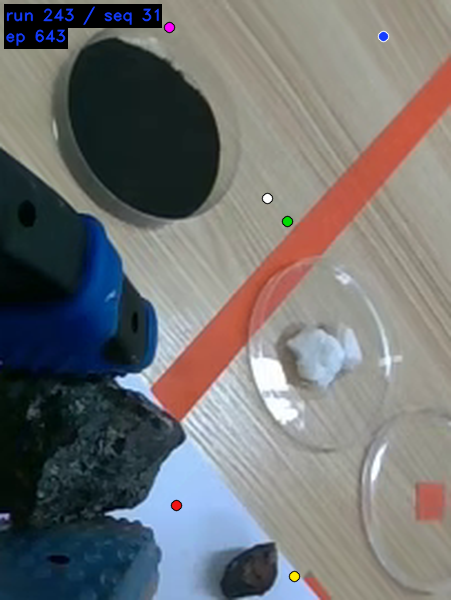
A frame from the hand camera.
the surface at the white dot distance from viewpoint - 42.5 cm
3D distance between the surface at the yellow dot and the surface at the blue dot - 29.3 cm
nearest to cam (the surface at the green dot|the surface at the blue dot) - the surface at the green dot
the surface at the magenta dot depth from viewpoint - 40.8 cm
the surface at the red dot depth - 36.0 cm
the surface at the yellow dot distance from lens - 39.1 cm
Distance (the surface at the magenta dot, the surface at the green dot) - 10.5 cm
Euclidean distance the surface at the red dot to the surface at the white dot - 15.3 cm
